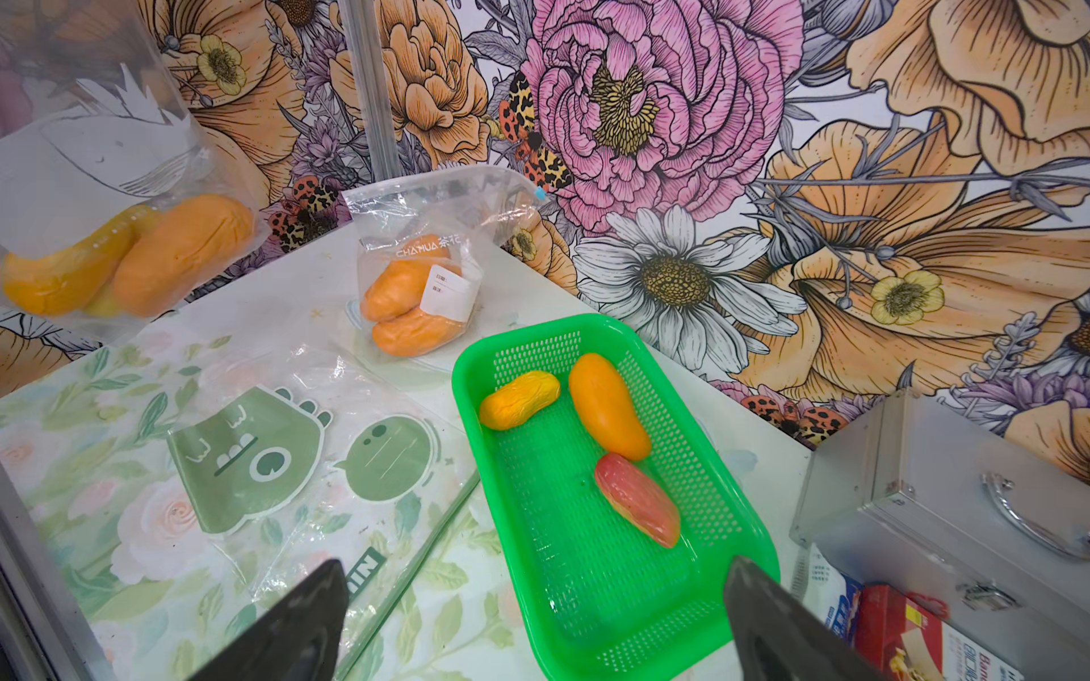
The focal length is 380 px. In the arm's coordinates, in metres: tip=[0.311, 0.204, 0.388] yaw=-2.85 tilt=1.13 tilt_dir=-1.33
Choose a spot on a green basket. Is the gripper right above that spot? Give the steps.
Green basket: pixel (622, 601)
Spot straight below the gripper: (494, 651)
Offset right in the image ≈ 0.140 m
Offset up in the image ≈ 0.045 m
Image right, in the arm's axes = (cos(yaw), sin(yaw)) = (cos(-2.85), sin(-2.85)) = (-0.958, -0.287)
Image up, in the arm's axes = (-sin(yaw), cos(yaw)) = (0.287, -0.958)
Move = offset right × image right + offset up × image up = 0.140 × (-0.958, -0.287) + 0.045 × (0.287, -0.958) = (-0.121, -0.083) m
Goal = tip + move = (0.311, 0.204) + (-0.121, -0.083) = (0.190, 0.121) m
Length of the move = √((-0.121)² + (-0.083)²) = 0.147 m
Lined up (within 0.02 m)? 0.147 ≥ 0.02, so no
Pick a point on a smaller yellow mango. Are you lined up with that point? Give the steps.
Smaller yellow mango: pixel (508, 407)
Spot straight below the gripper: (494, 651)
Offset right in the image ≈ -0.002 m
Offset up in the image ≈ 0.242 m
Image right, in the arm's axes = (cos(yaw), sin(yaw)) = (cos(-2.85), sin(-2.85)) = (-0.958, -0.287)
Image up, in the arm's axes = (-sin(yaw), cos(yaw)) = (0.287, -0.958)
Move = offset right × image right + offset up × image up = -0.002 × (-0.958, -0.287) + 0.242 × (0.287, -0.958) = (0.071, -0.231) m
Goal = tip + move = (0.311, 0.204) + (0.071, -0.231) = (0.382, -0.027) m
Length of the move = √(0.071² + (-0.231)²) = 0.242 m
Lined up (within 0.02 m)? 0.242 ≥ 0.02, so no
